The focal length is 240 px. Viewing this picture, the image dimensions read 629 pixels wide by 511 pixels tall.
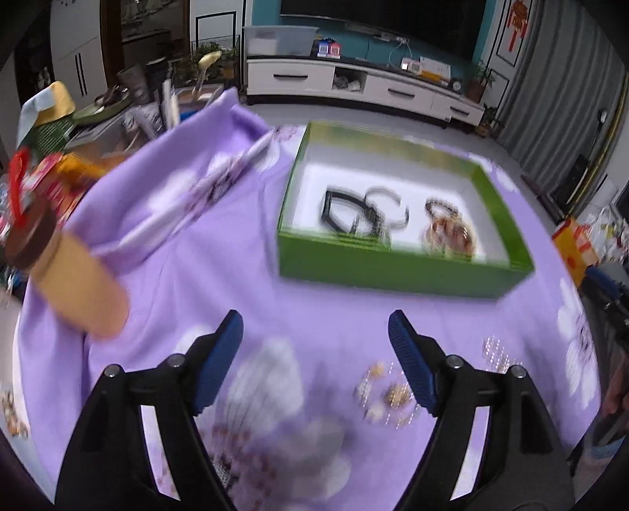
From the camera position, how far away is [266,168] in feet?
1.083

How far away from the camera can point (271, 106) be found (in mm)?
1500

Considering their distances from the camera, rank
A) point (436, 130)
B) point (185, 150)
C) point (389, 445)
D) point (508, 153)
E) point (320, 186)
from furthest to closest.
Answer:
point (508, 153)
point (436, 130)
point (320, 186)
point (185, 150)
point (389, 445)

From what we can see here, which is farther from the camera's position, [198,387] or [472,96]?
[472,96]

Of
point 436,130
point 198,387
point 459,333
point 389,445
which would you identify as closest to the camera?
point 198,387

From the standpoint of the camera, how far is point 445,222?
26.5cm

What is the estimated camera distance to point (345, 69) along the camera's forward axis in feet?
4.528

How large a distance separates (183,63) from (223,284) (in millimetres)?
1841

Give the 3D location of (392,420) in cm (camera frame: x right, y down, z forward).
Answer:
(6.5, 14.3, 15.7)

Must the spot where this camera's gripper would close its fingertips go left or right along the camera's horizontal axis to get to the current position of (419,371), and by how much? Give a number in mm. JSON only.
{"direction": "right", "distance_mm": 39}

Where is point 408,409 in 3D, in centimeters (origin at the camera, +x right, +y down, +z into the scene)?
(8.1, 13.9, 16.4)

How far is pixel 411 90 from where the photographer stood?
4.744 ft

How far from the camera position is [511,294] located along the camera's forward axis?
247mm

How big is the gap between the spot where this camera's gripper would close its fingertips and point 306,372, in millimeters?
82

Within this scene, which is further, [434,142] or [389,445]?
[434,142]

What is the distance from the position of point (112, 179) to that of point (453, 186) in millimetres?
459

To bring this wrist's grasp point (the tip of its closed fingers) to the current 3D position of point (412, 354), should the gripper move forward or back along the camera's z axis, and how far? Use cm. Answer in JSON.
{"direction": "back", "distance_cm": 4.7}

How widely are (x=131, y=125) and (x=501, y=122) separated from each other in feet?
9.885

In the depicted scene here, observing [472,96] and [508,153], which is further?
[508,153]

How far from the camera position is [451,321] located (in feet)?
0.719

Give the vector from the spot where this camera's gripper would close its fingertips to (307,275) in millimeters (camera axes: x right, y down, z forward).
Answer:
(-6, -12, 86)

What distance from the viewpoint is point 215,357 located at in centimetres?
8.1

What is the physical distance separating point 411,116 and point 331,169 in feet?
5.940

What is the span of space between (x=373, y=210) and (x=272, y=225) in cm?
11.8

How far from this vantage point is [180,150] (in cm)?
23.4

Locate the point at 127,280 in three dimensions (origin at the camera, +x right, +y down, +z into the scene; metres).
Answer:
(-0.201, 0.034, 0.200)

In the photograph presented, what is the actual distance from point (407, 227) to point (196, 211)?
255 millimetres
